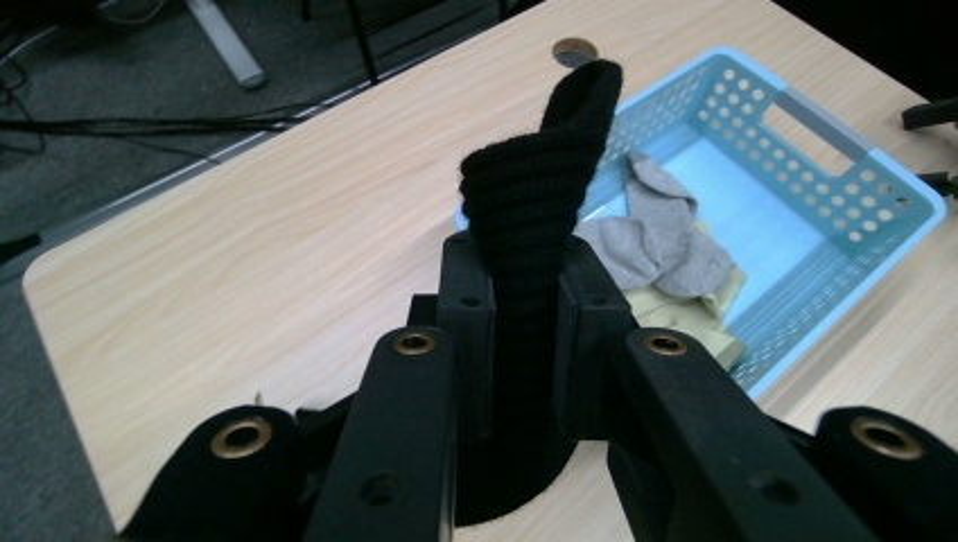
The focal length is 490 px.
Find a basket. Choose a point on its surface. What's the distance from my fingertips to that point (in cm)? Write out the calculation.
Where the fingertips would meet: at (522, 280), depth ≈ 11.2 cm
Basket: at (816, 229), depth ≈ 42.7 cm
Forward = object depth − fingertip depth = 42.7 − 11.2 = 31.5 cm
Right of the fingertips ≈ 28.6 cm
Down from the fingertips ≈ -3.9 cm
Distance = √(forward² + right² + down²) = √(31.5² + 28.6² + (-3.9)²) = 42.7 cm
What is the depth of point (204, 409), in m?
0.354
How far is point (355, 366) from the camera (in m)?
0.371
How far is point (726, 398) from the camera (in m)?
0.064
